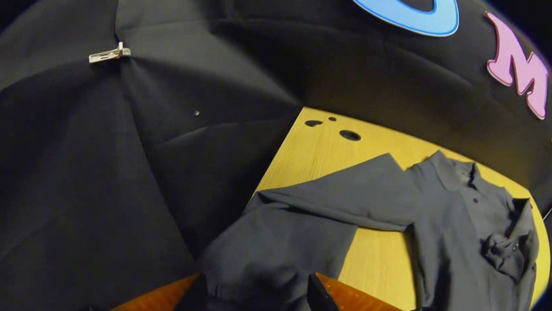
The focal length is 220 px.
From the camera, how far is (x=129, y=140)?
1.298ft

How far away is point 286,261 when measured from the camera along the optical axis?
0.626 feet

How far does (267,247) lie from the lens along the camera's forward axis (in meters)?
0.204

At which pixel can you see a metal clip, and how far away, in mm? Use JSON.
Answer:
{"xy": [109, 54], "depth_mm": 301}

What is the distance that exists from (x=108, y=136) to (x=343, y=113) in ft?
2.041

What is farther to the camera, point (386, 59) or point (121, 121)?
point (386, 59)

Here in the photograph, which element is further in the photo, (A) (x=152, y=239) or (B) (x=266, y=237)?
(A) (x=152, y=239)

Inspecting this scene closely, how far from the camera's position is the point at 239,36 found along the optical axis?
463 mm

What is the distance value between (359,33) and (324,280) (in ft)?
1.726

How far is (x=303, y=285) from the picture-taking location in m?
0.162

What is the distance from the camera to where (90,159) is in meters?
0.316

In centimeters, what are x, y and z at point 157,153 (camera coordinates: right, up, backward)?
(-28.9, 1.4, -46.8)

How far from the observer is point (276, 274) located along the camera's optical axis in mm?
174

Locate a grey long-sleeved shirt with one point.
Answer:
(452, 233)

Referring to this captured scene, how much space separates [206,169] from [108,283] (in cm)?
46.5

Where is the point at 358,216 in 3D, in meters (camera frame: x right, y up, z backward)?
(0.110, -0.086, -0.255)

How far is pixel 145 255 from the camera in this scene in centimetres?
43.2

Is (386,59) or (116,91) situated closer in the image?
(116,91)

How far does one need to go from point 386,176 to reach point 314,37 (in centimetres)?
38.7
